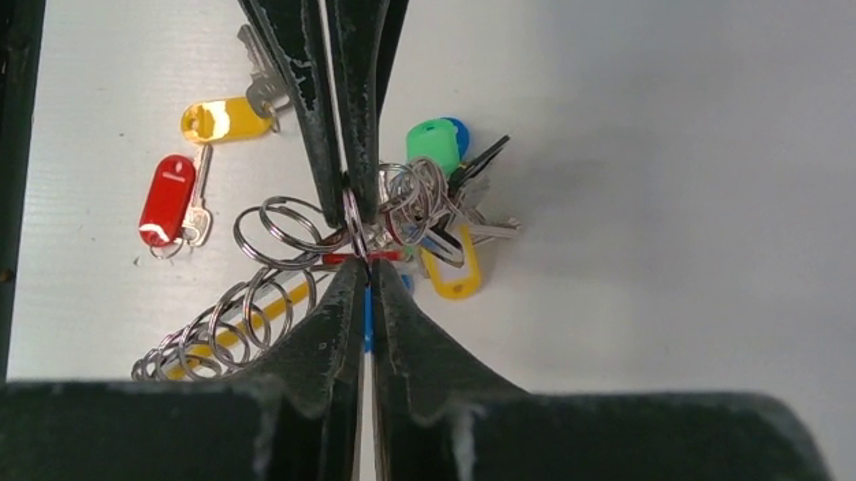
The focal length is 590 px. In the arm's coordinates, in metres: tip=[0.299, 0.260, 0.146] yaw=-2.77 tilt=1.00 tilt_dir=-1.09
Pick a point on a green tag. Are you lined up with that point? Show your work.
Green tag: at (431, 140)
Where the gripper would land if it went straight down: (415, 269)
Offset right in the image ≈ 0.008 m
Offset up in the image ≈ 0.060 m
Image right, in the arm's axes = (cos(yaw), sin(yaw)) = (cos(-2.77), sin(-2.77)) = (-0.932, -0.363)
Image up, in the arm's axes = (-sin(yaw), cos(yaw)) = (0.363, -0.932)
Move = offset right * image right + offset up * image up = 0.008 * (-0.932, -0.363) + 0.060 * (0.363, -0.932) = (0.014, -0.059) m
New position = tip + move = (0.299, 0.260) + (0.014, -0.059) = (0.313, 0.201) m
Length of the move = sqrt(0.014^2 + (-0.059)^2) = 0.061 m
Lined up (within 0.02 m)? 0.061 >= 0.02, so no
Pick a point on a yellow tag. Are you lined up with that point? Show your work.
Yellow tag: at (456, 280)
Where the gripper would land if it went straight down: (415, 269)
Offset right in the image ≈ 0.019 m
Offset up in the image ≈ -0.005 m
Image right, in the arm's axes = (cos(yaw), sin(yaw)) = (cos(-2.77), sin(-2.77)) = (-0.932, -0.363)
Image up, in the arm's axes = (-sin(yaw), cos(yaw)) = (0.363, -0.932)
Move = offset right * image right + offset up * image up = 0.019 * (-0.932, -0.363) + (-0.005) * (0.363, -0.932) = (-0.020, -0.002) m
New position = tip + move = (0.299, 0.260) + (-0.020, -0.002) = (0.279, 0.258) m
Length of the move = sqrt((-0.020)^2 + (-0.002)^2) = 0.02010 m
Lined up (within 0.02 m)? 0.02010 >= 0.02, so no
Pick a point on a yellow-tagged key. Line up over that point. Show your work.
Yellow-tagged key: at (218, 119)
Where the gripper would land if it went straight down: (415, 269)
Offset right in the image ≈ -0.101 m
Offset up in the image ≈ 0.077 m
Image right, in the arm's axes = (cos(yaw), sin(yaw)) = (cos(-2.77), sin(-2.77)) = (-0.932, -0.363)
Image up, in the arm's axes = (-sin(yaw), cos(yaw)) = (0.363, -0.932)
Move = offset right * image right + offset up * image up = -0.101 * (-0.932, -0.363) + 0.077 * (0.363, -0.932) = (0.122, -0.035) m
New position = tip + move = (0.299, 0.260) + (0.122, -0.035) = (0.421, 0.225) m
Length of the move = sqrt(0.122^2 + (-0.035)^2) = 0.127 m
Lined up to begin with (within 0.02 m)? 0.127 >= 0.02, so no
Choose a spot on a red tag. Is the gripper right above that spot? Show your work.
Red tag: at (170, 194)
Where the gripper would land if it went straight down: (415, 269)
Offset right in the image ≈ -0.126 m
Offset up in the image ≈ 0.038 m
Image right, in the arm's axes = (cos(yaw), sin(yaw)) = (cos(-2.77), sin(-2.77)) = (-0.932, -0.363)
Image up, in the arm's axes = (-sin(yaw), cos(yaw)) = (0.363, -0.932)
Move = offset right * image right + offset up * image up = -0.126 * (-0.932, -0.363) + 0.038 * (0.363, -0.932) = (0.131, 0.010) m
New position = tip + move = (0.299, 0.260) + (0.131, 0.010) = (0.430, 0.270) m
Length of the move = sqrt(0.131^2 + 0.010^2) = 0.131 m
Lined up (within 0.02 m)? 0.131 >= 0.02, so no
